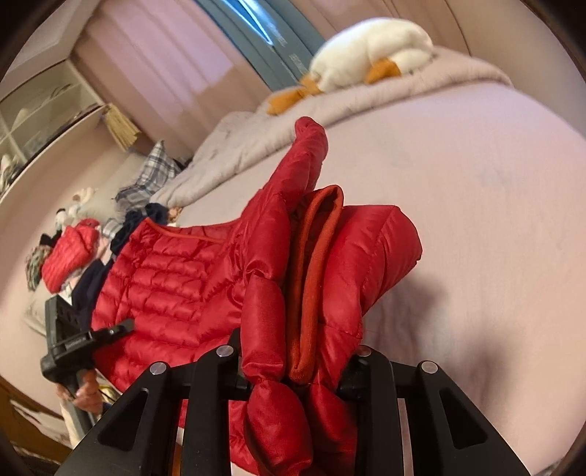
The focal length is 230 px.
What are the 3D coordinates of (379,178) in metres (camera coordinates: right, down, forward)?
(0.163, -0.139, 0.382)

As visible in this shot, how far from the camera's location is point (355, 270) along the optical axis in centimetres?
8.8

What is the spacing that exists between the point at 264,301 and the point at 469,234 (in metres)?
0.280

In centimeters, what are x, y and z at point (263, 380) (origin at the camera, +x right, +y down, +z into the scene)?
(-0.9, 4.1, 6.4)

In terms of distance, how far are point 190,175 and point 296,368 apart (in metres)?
1.167

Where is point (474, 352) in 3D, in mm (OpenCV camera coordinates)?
(179, 98, 152)

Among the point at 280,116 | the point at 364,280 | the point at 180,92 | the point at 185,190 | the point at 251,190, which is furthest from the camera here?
the point at 180,92

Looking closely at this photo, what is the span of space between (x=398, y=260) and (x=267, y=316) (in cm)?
6.6

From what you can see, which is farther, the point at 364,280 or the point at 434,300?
the point at 434,300

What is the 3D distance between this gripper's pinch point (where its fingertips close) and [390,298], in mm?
163

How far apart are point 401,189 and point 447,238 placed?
0.424 ft

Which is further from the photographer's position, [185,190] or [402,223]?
[185,190]

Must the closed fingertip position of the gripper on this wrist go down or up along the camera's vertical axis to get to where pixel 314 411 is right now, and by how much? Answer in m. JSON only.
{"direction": "down", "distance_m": 0.017}

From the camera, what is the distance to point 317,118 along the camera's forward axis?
25.17 inches

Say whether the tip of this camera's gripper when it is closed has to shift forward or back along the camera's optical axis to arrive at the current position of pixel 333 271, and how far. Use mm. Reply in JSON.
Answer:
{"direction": "back", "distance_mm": 38}

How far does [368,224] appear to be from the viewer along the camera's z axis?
10.2 centimetres

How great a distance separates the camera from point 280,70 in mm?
1031

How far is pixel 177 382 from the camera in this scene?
2.56 inches

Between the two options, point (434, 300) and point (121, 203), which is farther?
point (121, 203)

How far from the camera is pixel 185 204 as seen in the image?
3.236 ft

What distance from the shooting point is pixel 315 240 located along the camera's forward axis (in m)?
0.103

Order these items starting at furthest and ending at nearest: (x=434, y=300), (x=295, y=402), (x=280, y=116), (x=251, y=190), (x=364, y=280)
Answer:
(x=280, y=116) → (x=251, y=190) → (x=434, y=300) → (x=364, y=280) → (x=295, y=402)

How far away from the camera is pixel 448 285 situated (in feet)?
0.691

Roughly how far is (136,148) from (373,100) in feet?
5.980

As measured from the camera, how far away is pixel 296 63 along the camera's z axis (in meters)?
0.995

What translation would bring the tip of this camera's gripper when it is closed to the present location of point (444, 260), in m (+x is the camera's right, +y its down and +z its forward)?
(0.183, -0.028, 0.100)

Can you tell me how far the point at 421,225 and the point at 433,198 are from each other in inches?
2.27
